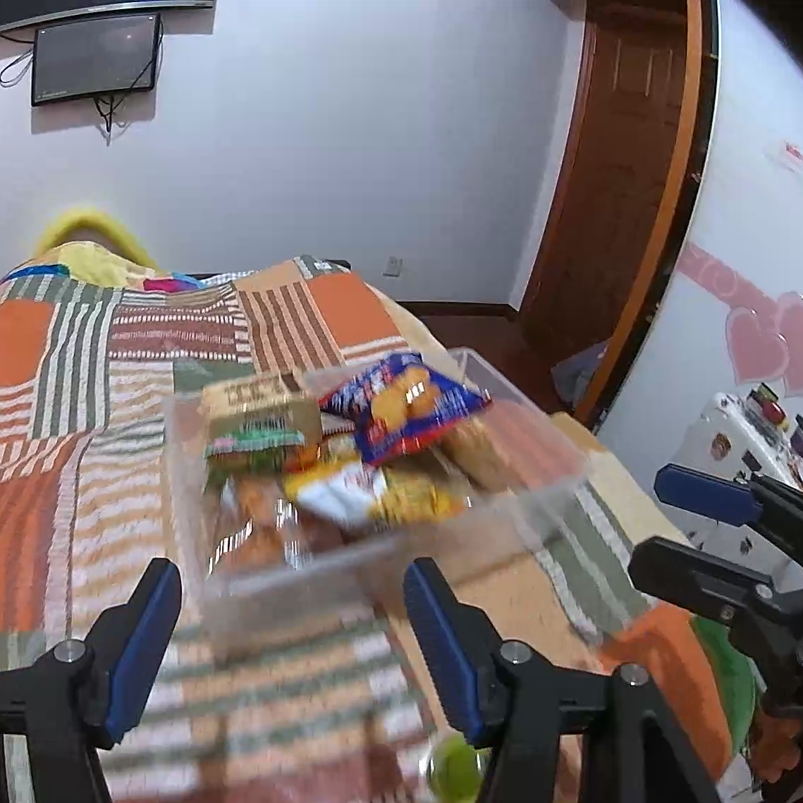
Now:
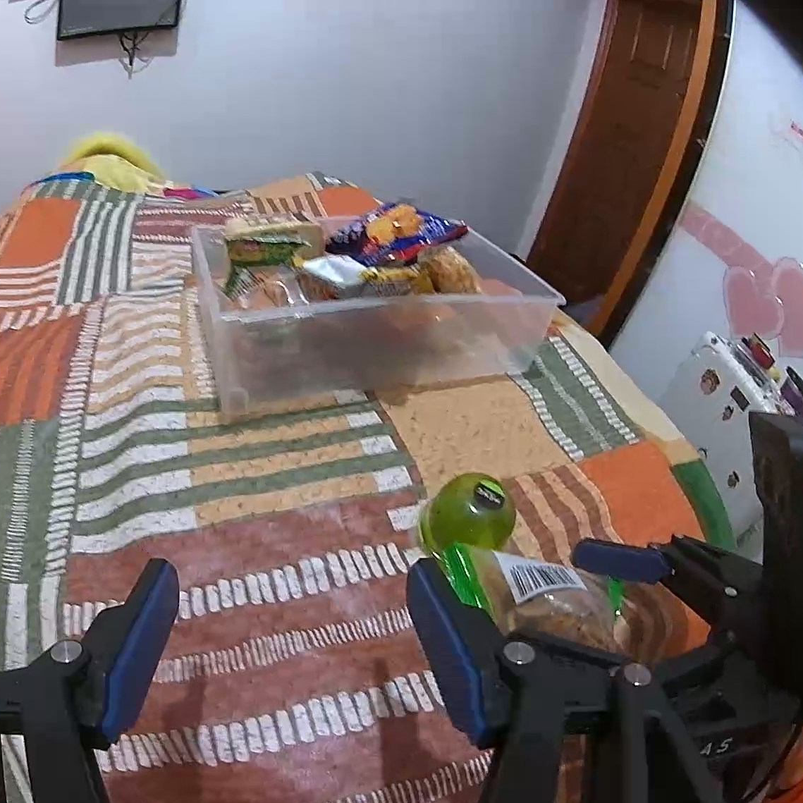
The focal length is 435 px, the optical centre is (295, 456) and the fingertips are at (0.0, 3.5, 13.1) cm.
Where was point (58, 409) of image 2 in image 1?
[40, 619]
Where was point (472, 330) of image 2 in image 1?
[489, 508]
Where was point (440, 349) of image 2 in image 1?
[453, 535]
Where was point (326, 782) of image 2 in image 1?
out of view
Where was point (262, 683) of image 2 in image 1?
out of view
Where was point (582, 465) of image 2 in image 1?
[600, 652]
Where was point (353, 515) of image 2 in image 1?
[362, 768]
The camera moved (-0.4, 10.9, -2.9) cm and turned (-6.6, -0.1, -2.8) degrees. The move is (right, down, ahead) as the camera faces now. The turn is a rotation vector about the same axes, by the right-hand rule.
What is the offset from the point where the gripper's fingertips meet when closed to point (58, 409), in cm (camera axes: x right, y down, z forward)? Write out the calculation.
Same point in image 1: (40, 619)
Lens distortion: too large to triangulate
Depth: about 28.6 cm
Right of the camera: about -17.6 cm
Down from the camera: about -3.5 cm
Offset = (right, down, depth) - fingertips = (-17.6, -3.5, 28.6) - (0.0, 3.5, 13.1) = (-17.6, -7.0, 15.5) cm
Between the fingers? no
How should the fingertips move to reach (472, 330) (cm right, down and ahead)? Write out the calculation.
Same point in image 1: (489, 508)
Lens distortion: too large to triangulate
Depth: about 27.0 cm
Right of the camera: about 12.0 cm
Down from the camera: about -8.5 cm
Offset = (right, down, depth) - fingertips = (12.0, -8.5, 27.0) - (0.0, 3.5, 13.1) = (12.0, -12.0, 13.9) cm
Between the fingers? no
